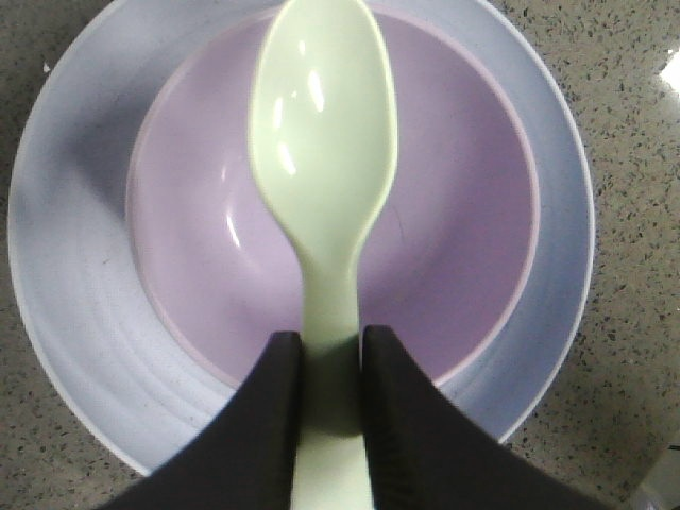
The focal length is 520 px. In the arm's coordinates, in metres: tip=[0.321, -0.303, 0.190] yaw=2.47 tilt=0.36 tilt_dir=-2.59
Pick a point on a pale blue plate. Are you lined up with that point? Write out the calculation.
Pale blue plate: pixel (64, 276)
Going straight down, the gripper lands at: (332, 363)
Gap right in the image ≈ -0.086 m
Gap up in the image ≈ 0.011 m
Image right, in the arm's axes = (cos(yaw), sin(yaw)) = (cos(2.47), sin(2.47)) = (-0.783, 0.622)
Image up, in the arm's axes = (-sin(yaw), cos(yaw)) = (-0.622, -0.783)
Move = gap right × image right + gap up × image up = -0.086 × (-0.783, 0.622) + 0.011 × (-0.622, -0.783) = (0.060, -0.062) m
Goal = tip + move = (0.321, -0.303) + (0.060, -0.062) = (0.381, -0.365) m
Length of the move = √(0.060² + (-0.062)²) = 0.086 m
Lined up (within 0.02 m)? 0.086 ≥ 0.02, so no
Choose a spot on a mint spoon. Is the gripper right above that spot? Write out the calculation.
Mint spoon: pixel (325, 159)
Going straight down, the gripper lands at: (332, 363)
Gap right in the image ≈ -0.002 m
Gap up in the image ≈ 0.047 m
Image right, in the arm's axes = (cos(yaw), sin(yaw)) = (cos(2.47), sin(2.47)) = (-0.783, 0.622)
Image up, in the arm's axes = (-sin(yaw), cos(yaw)) = (-0.622, -0.783)
Move = gap right × image right + gap up × image up = -0.002 × (-0.783, 0.622) + 0.047 × (-0.622, -0.783) = (-0.028, -0.038) m
Goal = tip + move = (0.321, -0.303) + (-0.028, -0.038) = (0.293, -0.341) m
Length of the move = √((-0.028)² + (-0.038)²) = 0.047 m
Lined up (within 0.02 m)? 0.047 ≥ 0.02, so no
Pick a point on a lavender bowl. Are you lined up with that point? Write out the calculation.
Lavender bowl: pixel (457, 214)
Going straight down, the gripper lands at: (332, 363)
Gap right in the image ≈ 0.062 m
Gap up in the image ≈ 0.035 m
Image right, in the arm's axes = (cos(yaw), sin(yaw)) = (cos(2.47), sin(2.47)) = (-0.783, 0.622)
Image up, in the arm's axes = (-sin(yaw), cos(yaw)) = (-0.622, -0.783)
Move = gap right × image right + gap up × image up = 0.062 × (-0.783, 0.622) + 0.035 × (-0.622, -0.783) = (-0.070, 0.011) m
Goal = tip + move = (0.321, -0.303) + (-0.070, 0.011) = (0.251, -0.292) m
Length of the move = √((-0.070)² + 0.011²) = 0.071 m
Lined up (within 0.02 m)? 0.071 ≥ 0.02, so no
